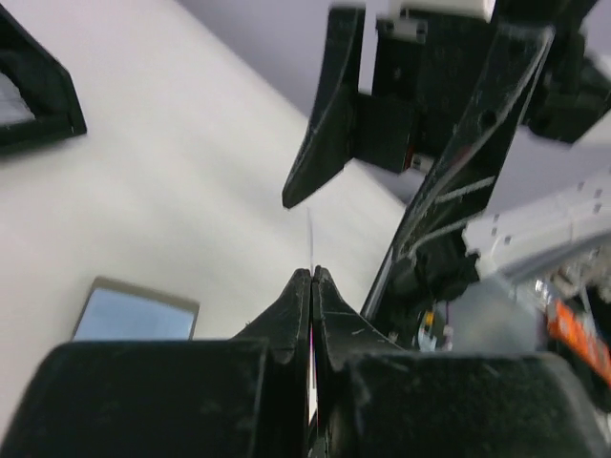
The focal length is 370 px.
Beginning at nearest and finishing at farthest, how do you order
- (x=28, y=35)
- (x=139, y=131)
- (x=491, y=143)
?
1. (x=491, y=143)
2. (x=28, y=35)
3. (x=139, y=131)

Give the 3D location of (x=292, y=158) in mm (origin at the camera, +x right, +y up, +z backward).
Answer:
(-32, 127, -668)

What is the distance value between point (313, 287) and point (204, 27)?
0.812 metres

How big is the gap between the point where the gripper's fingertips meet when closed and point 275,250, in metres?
0.372

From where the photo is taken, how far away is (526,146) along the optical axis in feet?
2.289

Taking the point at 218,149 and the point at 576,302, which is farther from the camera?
the point at 576,302

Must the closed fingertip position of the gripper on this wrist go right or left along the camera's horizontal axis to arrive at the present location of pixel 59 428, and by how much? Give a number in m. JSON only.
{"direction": "left", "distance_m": 0.021}

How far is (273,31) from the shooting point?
29.97 inches

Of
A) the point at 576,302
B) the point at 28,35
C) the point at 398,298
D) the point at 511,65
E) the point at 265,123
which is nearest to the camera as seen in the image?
the point at 511,65

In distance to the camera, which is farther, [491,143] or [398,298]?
[398,298]

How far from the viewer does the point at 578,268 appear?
32.97 inches

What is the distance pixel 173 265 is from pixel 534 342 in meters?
0.723

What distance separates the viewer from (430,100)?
22.0cm

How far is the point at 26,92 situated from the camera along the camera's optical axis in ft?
1.393

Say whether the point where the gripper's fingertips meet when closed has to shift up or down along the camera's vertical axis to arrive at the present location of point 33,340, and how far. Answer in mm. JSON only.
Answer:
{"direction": "down", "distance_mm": 75}

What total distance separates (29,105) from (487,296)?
2.664 feet

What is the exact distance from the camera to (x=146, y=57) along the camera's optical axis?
2.000 feet

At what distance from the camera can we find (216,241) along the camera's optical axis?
472 mm

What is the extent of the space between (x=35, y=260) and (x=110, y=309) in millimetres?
84

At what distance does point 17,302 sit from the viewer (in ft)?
1.051

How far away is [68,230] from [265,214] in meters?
0.251

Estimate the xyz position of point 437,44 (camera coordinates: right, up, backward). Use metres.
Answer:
(0.070, 0.102, -0.204)

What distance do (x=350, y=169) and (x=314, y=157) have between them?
0.545 metres

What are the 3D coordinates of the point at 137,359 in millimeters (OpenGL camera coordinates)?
(-15, -12, -33)

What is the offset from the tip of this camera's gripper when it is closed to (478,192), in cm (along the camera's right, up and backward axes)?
(9.8, 4.1, -6.8)

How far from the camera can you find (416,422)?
0.097ft

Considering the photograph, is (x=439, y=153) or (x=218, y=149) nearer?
(x=439, y=153)
